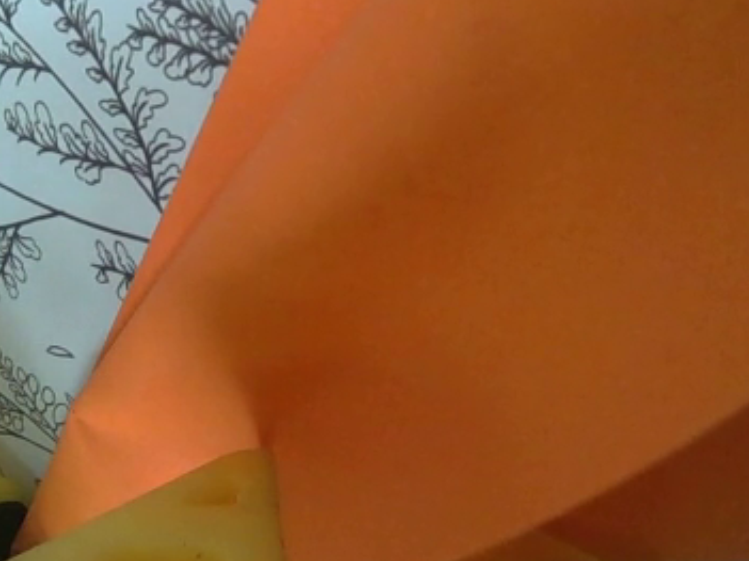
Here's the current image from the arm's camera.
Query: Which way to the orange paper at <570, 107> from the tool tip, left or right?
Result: Right.
